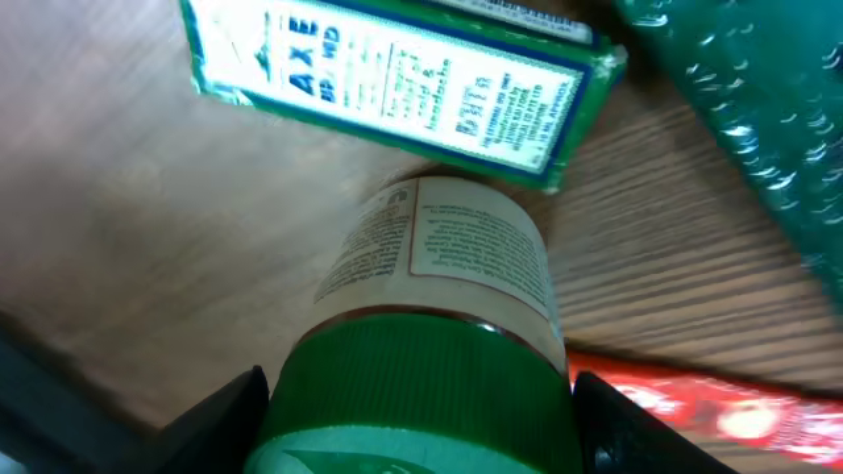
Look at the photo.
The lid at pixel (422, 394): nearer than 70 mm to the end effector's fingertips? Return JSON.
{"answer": true}

